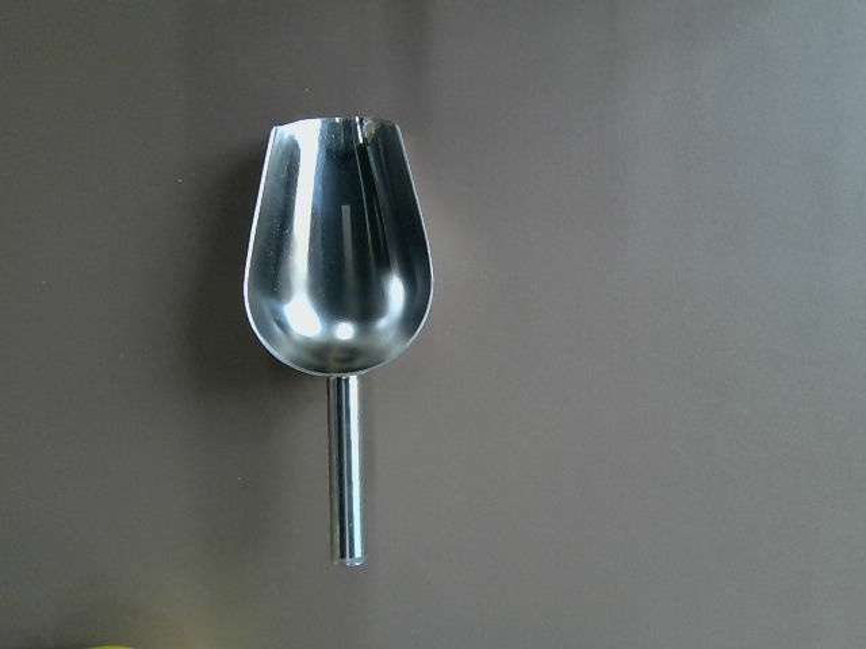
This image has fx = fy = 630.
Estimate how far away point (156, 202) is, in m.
0.356
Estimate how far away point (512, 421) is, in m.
0.361
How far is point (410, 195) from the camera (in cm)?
33.2
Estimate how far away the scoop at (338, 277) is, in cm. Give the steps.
Physical size ≈ 24.0 cm
Opposite edges: (338, 118), (338, 563)
Apparent size = 563 - 118 = 445 px
Distance from the camera = focal length * physical size / apparent size = 630 * 24.0 / 445 = 34.0 cm
